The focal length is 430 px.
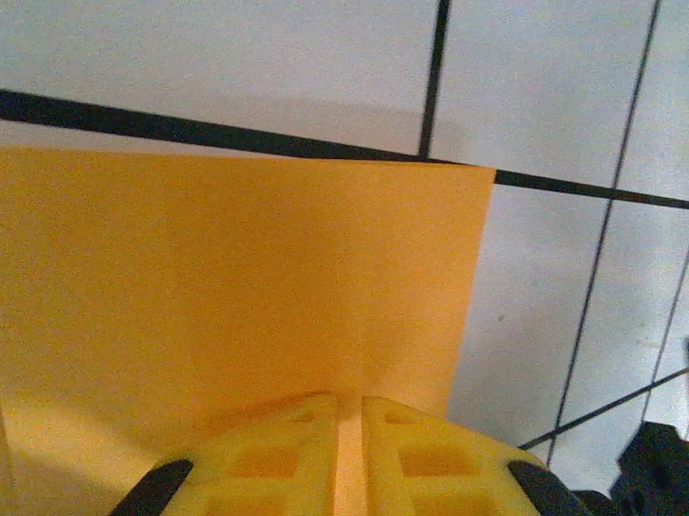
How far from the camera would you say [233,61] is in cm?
7.2

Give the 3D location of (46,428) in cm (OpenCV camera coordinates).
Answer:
(-4.7, 2.7, 6.7)

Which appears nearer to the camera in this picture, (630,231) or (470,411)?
(470,411)

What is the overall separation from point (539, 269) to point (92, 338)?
129 mm

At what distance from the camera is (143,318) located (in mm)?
70

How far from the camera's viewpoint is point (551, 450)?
7.12 inches

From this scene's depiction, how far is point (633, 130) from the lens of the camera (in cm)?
15.6

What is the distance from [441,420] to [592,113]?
0.12 meters

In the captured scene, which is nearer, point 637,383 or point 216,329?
point 216,329

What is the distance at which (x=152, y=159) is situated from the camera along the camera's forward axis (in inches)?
2.55

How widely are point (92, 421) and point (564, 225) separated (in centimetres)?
14.3

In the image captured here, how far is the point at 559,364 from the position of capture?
165 mm

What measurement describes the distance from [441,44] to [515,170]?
0.143 feet

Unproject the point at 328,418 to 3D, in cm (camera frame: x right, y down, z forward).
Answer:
(-0.3, 2.9, 7.8)

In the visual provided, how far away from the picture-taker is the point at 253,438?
7.1 centimetres

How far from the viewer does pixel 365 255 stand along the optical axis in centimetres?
9.1

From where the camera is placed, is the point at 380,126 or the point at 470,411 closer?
the point at 380,126

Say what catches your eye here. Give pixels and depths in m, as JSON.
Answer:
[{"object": "sheet", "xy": [238, 280], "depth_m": 0.077}]
